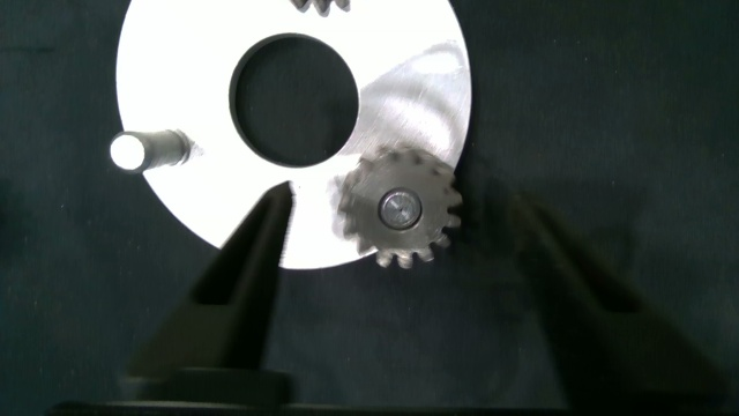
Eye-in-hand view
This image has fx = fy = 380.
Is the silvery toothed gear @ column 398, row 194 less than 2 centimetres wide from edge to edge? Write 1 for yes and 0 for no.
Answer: 0
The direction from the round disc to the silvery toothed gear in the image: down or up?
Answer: down
